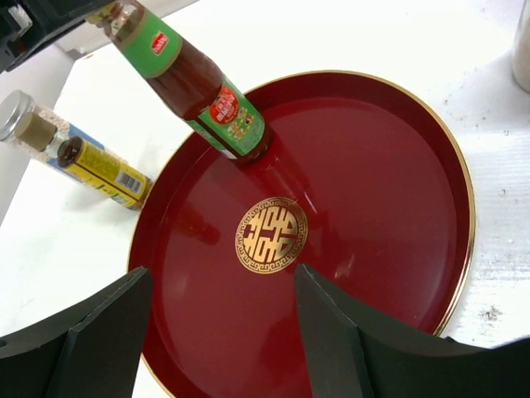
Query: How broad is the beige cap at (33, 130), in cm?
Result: Roughly 3.2cm.
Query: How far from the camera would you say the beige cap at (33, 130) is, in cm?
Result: It's 32.7cm away.
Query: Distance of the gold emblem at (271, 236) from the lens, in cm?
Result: That's 31.5cm.
